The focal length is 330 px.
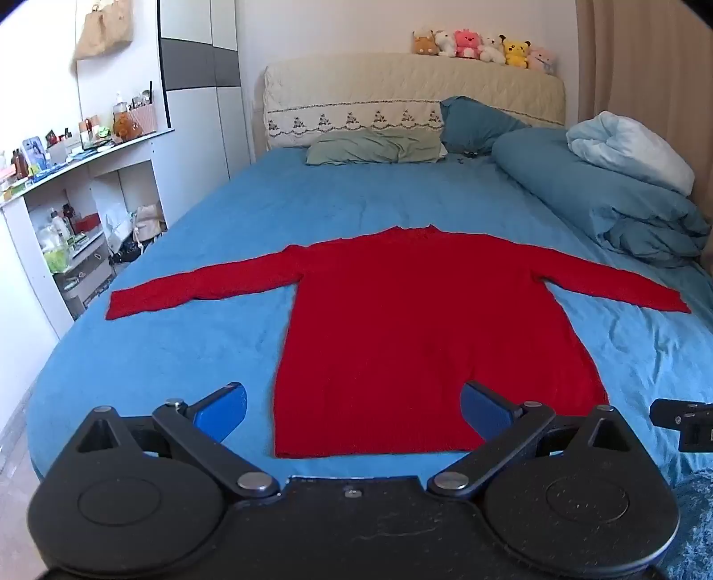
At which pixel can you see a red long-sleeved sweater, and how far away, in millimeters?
(415, 320), 489 millimeters

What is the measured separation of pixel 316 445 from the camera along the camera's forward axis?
329 millimetres

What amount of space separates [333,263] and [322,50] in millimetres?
1644

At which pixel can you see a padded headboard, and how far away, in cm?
(401, 88), 150.5 cm

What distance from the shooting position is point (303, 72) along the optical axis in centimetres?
149.0

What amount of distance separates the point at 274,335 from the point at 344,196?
25.20 inches

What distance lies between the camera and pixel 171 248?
731mm

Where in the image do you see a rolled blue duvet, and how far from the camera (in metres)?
[602, 197], 0.661 metres

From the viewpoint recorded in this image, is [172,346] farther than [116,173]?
No

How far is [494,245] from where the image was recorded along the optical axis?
0.675 metres

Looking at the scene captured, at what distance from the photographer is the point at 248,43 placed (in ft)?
4.717

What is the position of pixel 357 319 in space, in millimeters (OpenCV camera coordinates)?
(2, 9, 495)

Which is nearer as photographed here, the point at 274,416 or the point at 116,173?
the point at 274,416

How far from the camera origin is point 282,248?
70.9cm

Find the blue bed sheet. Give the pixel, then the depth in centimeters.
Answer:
(178, 356), 44.4 centimeters

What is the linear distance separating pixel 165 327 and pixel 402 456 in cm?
42.8

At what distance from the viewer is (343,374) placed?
41.2 centimetres

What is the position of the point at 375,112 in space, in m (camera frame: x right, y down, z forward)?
(0.105, -1.095, 1.585)

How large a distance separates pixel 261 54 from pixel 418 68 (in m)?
0.928

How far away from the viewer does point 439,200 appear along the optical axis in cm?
93.3

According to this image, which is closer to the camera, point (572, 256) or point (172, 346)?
point (172, 346)
